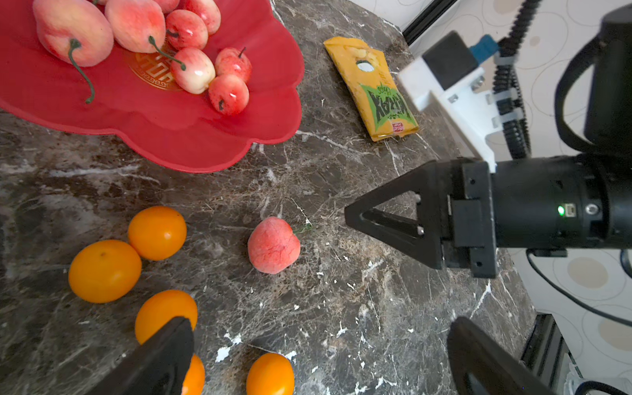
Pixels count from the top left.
- depth from camera for the surface at (246, 335)
(Unit: centimetres)
- 20.9 centimeters
- depth from camera for the surface at (258, 356)
(Unit: centimetres)
- 20.9 centimeters
- depth from camera for the surface at (474, 190)
(Unit: centimetres)
- 15.2 centimeters
- depth from camera for the surface at (443, 237)
(Unit: centimetres)
- 17.7 centimeters
- depth from camera for the surface at (623, 370)
(Unit: centimetres)
- 52.1 centimeters
- depth from camera for the surface at (121, 317)
(Unit: centimetres)
- 16.9 centimeters
- What distance separates the surface at (38, 175) from the camera? (Unit: centimetres)
- 16.7 centimeters
